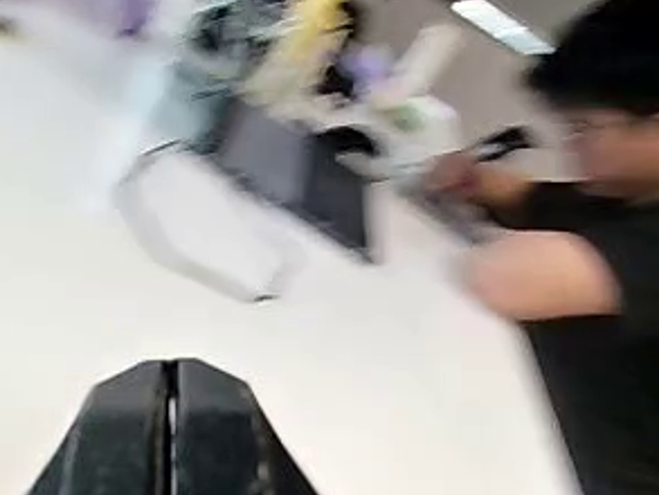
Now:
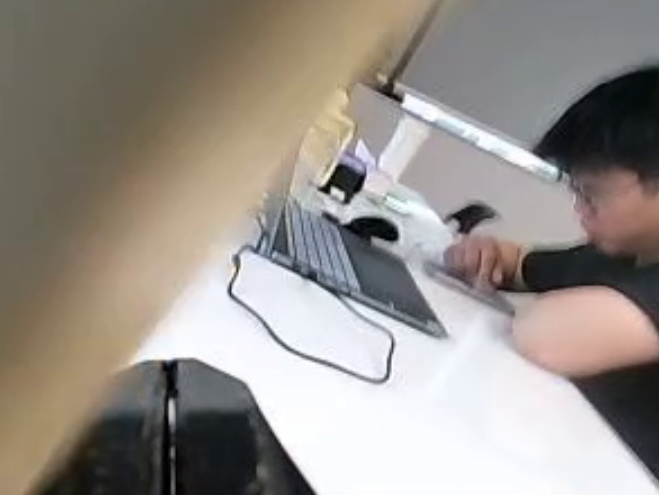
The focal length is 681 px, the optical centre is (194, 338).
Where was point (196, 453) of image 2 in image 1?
on the gripper
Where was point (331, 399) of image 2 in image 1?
[191, 311]
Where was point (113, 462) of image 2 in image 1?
on the gripper
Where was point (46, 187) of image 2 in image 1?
out of view
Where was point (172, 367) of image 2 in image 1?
on the gripper
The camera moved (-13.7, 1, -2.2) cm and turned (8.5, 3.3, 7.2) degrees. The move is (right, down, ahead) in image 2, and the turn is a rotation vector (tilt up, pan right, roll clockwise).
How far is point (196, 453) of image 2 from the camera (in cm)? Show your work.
Same point in image 1: it moves with the camera, so can't triangulate
Depth by eye: about 7.5 cm
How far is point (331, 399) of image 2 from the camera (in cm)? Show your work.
Same point in image 1: (191, 311)
Lens distortion: small
Without the rotation = (191, 311) rotated by (-8.5, -3.3, -7.2) degrees = (155, 415)
Shift in x = 155 - 331 = -176 px
Pixels from centre = 155 - 194 = -39 px
Depth = (focal length * move right - pixels from centre * move ahead) / shift = (681 * (-13.7) - (-39) * (-2.2)) / (-176) = (-9329.7 - 85.8) / (-176) = -9415.5 / (-176) = 53.5 cm
